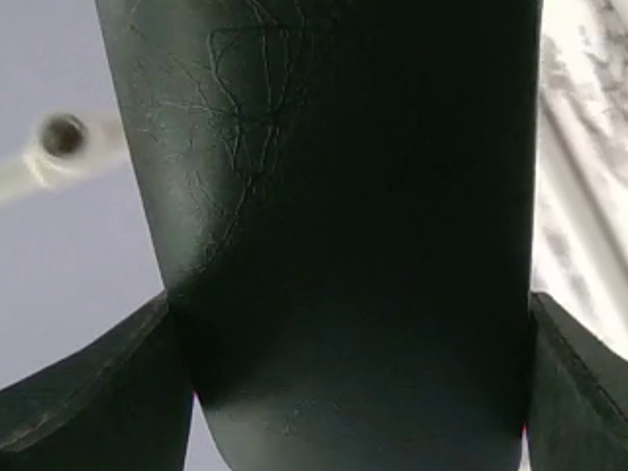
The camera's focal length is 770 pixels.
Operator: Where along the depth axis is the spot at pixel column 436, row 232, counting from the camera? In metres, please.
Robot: It's about 0.113 m away.
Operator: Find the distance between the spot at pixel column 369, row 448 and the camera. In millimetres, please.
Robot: Approximately 134 mm.
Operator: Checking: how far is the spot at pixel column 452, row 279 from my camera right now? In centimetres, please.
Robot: I'd estimate 11.7 cm.
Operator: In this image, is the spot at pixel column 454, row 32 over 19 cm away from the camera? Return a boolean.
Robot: False
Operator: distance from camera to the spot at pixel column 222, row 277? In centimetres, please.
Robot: 12.2 cm or so.
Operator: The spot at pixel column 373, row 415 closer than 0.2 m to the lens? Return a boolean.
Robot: True
